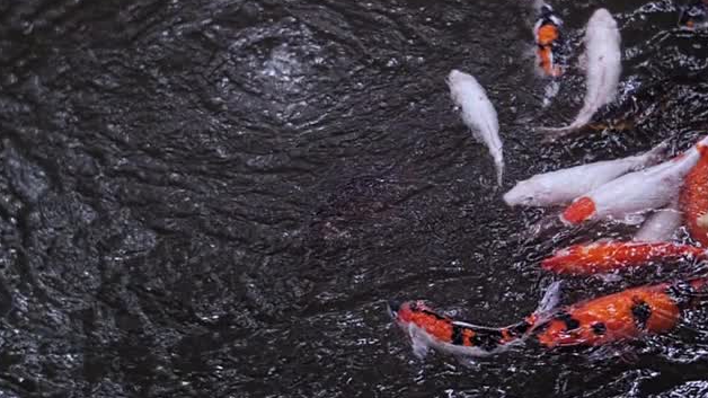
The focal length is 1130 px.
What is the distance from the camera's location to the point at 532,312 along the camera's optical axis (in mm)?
4540

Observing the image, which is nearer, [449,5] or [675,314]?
[675,314]

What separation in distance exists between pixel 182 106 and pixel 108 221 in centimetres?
76

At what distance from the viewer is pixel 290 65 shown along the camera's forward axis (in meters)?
5.72

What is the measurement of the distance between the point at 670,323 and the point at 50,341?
2.51 metres

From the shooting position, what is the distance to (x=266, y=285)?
4.82 meters

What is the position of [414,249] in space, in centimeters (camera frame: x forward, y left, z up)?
(484, -26, -22)

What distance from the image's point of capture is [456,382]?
437cm

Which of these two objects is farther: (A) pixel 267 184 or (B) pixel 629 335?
(A) pixel 267 184

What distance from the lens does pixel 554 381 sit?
433 centimetres

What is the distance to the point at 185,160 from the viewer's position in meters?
5.35

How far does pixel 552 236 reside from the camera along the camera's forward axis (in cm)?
480

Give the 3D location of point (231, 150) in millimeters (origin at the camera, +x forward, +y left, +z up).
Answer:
(5379, 574, 231)

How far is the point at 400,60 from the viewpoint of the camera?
5664 millimetres

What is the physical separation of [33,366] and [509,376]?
6.25ft

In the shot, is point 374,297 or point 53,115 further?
point 53,115

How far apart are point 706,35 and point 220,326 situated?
2.78m

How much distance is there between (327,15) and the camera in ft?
19.6

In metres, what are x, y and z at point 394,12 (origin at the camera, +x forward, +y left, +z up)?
(5.91, -0.21, 0.98)

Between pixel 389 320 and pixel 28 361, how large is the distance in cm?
146

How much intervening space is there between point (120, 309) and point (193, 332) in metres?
0.34
